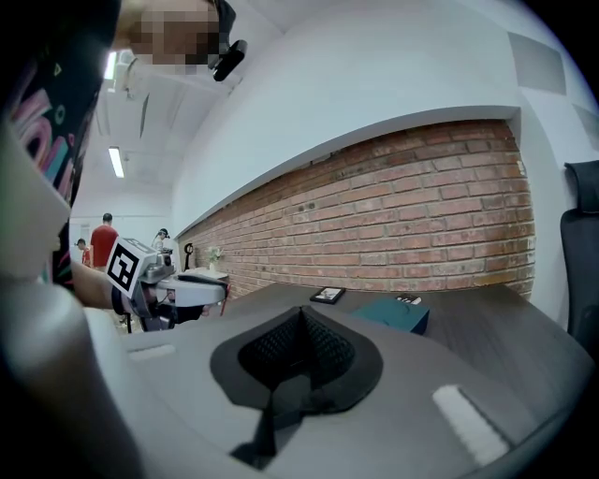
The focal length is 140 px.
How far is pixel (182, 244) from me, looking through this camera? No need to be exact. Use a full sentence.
Pixel (182, 244) has a depth from the camera of 285 cm.

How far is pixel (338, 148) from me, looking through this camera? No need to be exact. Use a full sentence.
Pixel (338, 148) has a depth from the camera of 56 cm.

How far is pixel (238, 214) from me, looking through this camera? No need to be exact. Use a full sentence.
Pixel (238, 214) has a depth from the camera of 116 cm.

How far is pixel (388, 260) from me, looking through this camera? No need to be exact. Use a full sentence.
Pixel (388, 260) has a depth from the camera of 53 cm.

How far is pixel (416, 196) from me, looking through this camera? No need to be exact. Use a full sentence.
Pixel (416, 196) has a depth from the camera of 45 cm.

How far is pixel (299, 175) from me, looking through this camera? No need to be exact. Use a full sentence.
Pixel (299, 175) has a depth from the camera of 77 cm.

